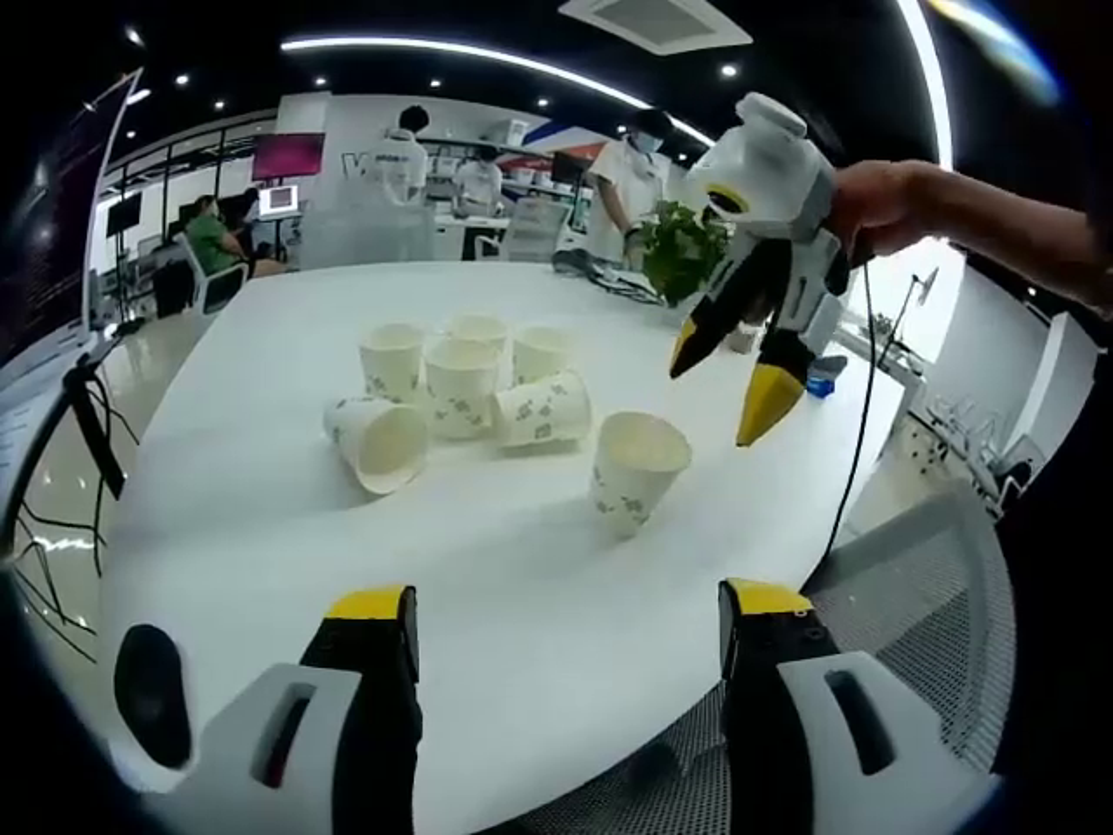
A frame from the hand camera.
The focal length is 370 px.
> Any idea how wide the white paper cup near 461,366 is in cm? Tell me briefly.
It's about 6.2 cm across.
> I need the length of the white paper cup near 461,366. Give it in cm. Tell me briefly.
Best guess, 9.4 cm.
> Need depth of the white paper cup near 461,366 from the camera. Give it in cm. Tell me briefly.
It's 31.1 cm away.
